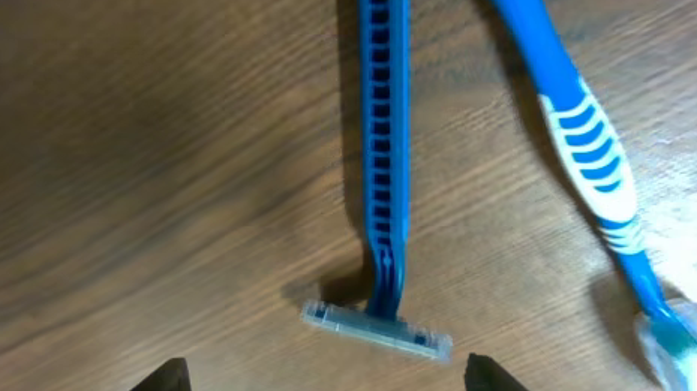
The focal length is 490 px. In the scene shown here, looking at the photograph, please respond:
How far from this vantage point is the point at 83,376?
16.2 centimetres

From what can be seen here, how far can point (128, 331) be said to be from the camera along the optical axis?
0.156 meters

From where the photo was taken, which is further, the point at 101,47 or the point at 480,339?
the point at 480,339

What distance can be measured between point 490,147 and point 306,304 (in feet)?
0.236

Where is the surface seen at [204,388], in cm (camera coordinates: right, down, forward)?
(-4.9, 6.6, 16.2)

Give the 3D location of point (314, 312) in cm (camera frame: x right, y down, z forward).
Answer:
(-1.1, 3.6, 14.9)

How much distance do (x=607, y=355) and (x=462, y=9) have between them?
0.113m

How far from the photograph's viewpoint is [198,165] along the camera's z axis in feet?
0.458

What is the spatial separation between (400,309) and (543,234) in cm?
4.7

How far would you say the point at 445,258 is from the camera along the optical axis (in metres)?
0.146

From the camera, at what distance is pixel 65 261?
14.9cm

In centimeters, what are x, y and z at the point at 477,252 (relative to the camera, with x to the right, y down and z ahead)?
(3.8, 1.7, 14.6)

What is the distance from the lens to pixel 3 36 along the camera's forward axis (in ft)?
0.427

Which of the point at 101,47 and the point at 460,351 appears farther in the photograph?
the point at 460,351

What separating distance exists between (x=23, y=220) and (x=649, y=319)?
7.51 inches

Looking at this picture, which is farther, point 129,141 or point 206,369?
point 206,369

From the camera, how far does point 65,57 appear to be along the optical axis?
0.132m

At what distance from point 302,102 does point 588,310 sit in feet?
0.346

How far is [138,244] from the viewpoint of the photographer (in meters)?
0.147

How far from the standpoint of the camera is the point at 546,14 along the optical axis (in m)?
0.121
